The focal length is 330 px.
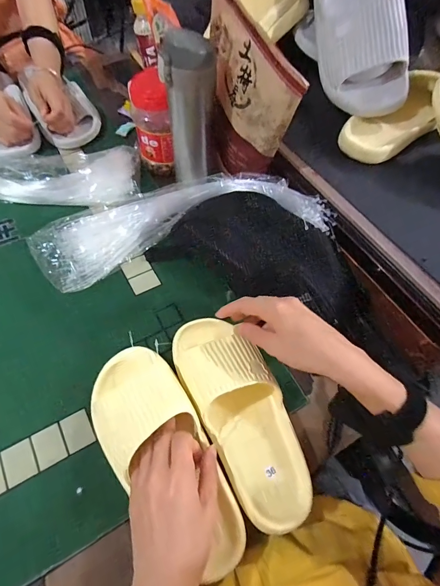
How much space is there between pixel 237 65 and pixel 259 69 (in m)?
0.045

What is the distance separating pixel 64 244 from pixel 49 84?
1.039 feet

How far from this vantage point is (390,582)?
1.031 ft

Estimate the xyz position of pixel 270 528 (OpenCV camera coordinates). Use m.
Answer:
(0.049, 0.227, 0.315)

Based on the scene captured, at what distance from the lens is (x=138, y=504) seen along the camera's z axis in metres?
0.292

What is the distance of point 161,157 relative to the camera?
1.827 ft

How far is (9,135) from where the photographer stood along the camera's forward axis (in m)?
0.573

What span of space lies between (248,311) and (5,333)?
12.19 inches

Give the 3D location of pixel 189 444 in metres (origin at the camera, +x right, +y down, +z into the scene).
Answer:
(-0.030, 0.149, 0.321)

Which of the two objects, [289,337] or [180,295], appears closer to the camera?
[289,337]

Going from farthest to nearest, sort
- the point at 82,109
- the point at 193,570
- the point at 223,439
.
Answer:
the point at 82,109 > the point at 223,439 > the point at 193,570

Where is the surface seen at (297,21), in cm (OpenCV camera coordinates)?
(12.2, -42.6, 51.4)

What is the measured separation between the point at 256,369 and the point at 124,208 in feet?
1.005

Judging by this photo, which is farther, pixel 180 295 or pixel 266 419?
pixel 180 295

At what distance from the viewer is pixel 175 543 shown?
0.262 meters

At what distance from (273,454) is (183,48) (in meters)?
0.465

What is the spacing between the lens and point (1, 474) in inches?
13.43

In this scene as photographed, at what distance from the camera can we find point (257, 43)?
1.157ft

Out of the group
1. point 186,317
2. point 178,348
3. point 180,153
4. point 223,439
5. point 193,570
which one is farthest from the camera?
point 180,153

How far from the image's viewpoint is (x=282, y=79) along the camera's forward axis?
35.0 centimetres

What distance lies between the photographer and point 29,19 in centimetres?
60.3

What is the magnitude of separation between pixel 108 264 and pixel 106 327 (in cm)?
9.2

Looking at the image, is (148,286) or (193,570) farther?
(148,286)
